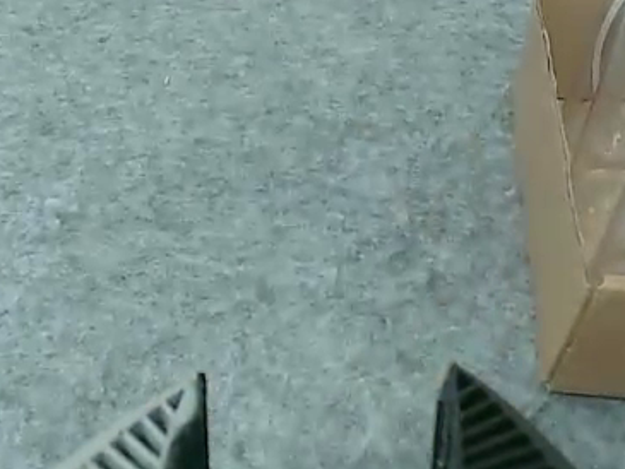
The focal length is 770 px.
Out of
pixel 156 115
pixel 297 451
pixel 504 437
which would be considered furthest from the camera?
pixel 156 115

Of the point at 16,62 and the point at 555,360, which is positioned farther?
the point at 16,62

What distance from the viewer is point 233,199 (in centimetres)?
26.3

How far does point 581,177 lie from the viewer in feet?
0.916

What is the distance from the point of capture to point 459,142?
0.278 meters

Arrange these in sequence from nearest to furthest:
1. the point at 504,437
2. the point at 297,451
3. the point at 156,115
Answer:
1. the point at 504,437
2. the point at 297,451
3. the point at 156,115

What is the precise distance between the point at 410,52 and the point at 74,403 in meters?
0.187

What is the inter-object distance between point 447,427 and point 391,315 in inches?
4.52

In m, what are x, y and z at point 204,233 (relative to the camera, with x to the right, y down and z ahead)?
(-0.036, 0.000, 0.254)

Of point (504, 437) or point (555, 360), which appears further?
point (555, 360)

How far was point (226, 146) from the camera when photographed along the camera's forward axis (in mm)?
280

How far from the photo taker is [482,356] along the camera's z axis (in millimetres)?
222

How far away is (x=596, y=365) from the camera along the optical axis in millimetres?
207

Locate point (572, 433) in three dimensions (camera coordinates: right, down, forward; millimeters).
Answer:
(70, 54, 207)

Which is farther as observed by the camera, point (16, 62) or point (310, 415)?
point (16, 62)

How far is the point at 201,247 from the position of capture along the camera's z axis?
25.1cm

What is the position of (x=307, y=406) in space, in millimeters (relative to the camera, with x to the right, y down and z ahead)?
(-1, 48, 213)

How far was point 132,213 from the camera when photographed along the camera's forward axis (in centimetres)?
26.1

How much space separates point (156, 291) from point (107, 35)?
135 mm

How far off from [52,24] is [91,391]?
0.586 ft

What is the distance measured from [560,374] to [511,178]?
0.080m

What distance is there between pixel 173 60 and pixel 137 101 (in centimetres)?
2.6

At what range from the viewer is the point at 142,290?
24.0 centimetres
